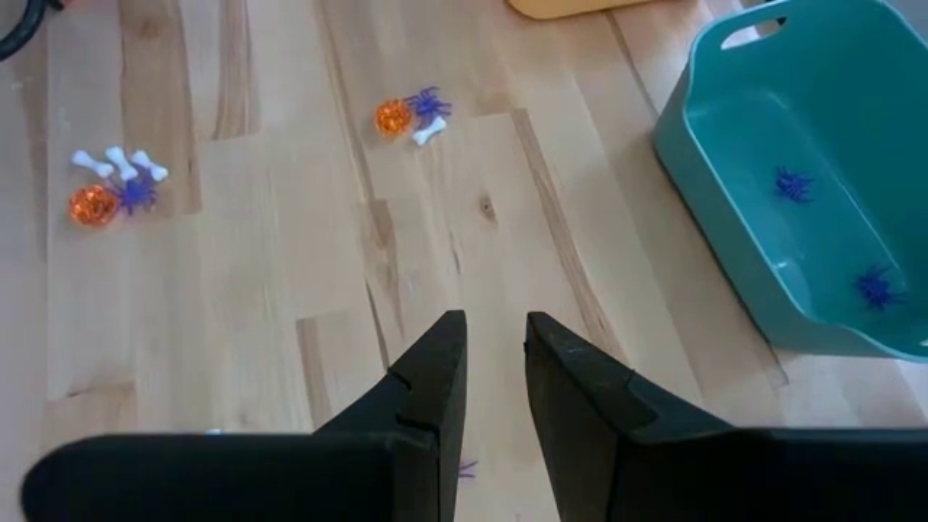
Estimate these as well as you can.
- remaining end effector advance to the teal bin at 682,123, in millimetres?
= 189
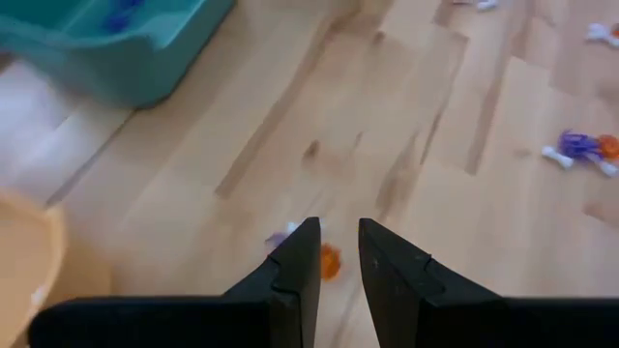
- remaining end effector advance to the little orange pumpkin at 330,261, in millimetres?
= 84
